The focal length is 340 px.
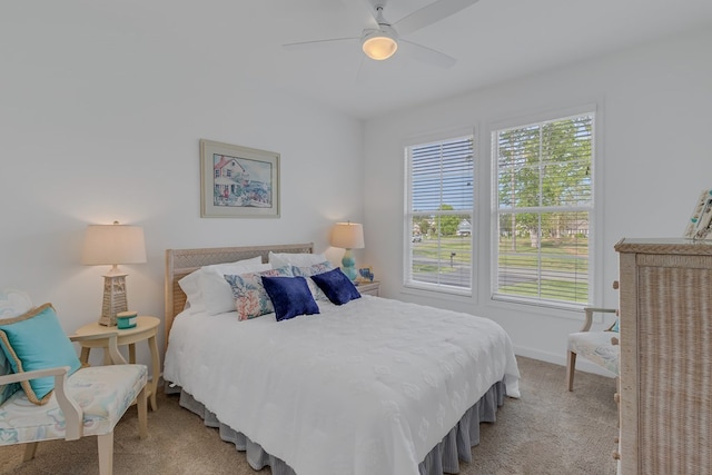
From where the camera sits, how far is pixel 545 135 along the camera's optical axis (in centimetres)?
339

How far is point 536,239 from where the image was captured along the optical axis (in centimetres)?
351

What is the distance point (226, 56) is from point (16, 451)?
3210 millimetres

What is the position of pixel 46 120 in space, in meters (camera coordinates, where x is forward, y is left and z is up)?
(2.36, 2.16, 0.81)

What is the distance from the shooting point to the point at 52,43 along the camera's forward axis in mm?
2383

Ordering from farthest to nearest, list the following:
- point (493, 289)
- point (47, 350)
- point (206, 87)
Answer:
point (493, 289), point (206, 87), point (47, 350)

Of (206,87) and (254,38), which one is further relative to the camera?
(206,87)

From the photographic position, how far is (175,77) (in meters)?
3.01

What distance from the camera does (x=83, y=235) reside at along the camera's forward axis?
8.32ft

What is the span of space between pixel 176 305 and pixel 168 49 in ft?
7.21

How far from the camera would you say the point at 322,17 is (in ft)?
8.05

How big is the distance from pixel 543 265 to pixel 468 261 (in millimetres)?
782

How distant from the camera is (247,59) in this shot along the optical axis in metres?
3.08

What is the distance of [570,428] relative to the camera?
2.28 meters

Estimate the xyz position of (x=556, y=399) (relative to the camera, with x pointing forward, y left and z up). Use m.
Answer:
(2.67, -1.58, -1.28)

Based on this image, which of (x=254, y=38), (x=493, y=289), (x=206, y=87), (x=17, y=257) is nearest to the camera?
(x=17, y=257)

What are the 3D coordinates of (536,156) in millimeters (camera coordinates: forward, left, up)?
(3455, -1843, 828)

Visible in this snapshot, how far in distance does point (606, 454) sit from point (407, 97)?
3.64 meters

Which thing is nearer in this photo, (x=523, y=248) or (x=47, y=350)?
(x=47, y=350)

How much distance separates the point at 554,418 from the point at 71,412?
291 cm

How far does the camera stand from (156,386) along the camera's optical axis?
254 cm

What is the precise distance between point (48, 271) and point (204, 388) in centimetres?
139

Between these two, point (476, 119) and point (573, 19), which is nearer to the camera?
point (573, 19)
